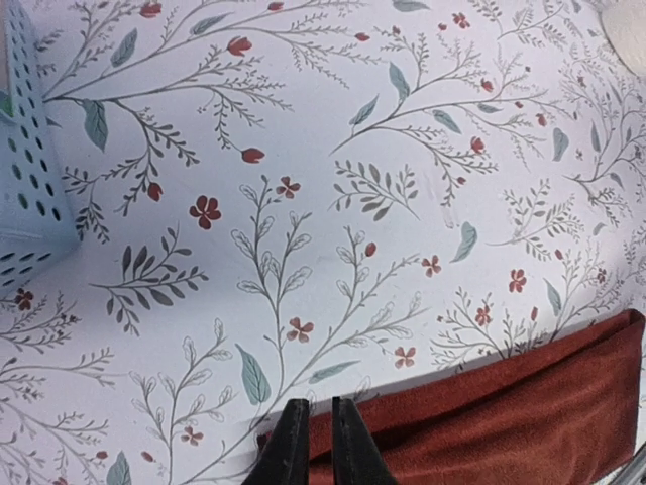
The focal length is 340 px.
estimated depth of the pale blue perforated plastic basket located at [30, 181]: 12 centimeters
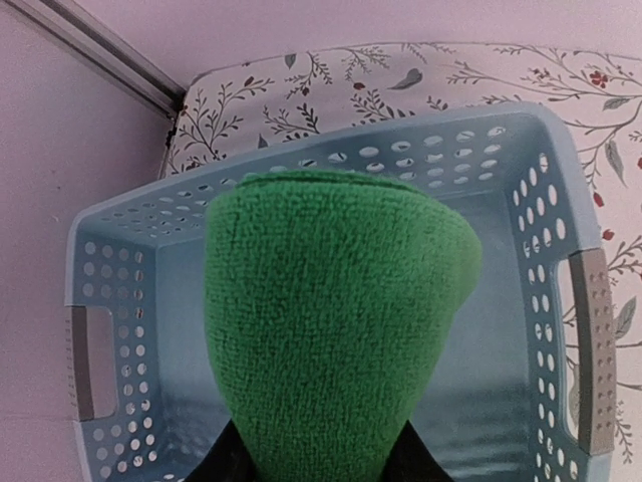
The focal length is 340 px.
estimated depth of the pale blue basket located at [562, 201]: 11 centimeters
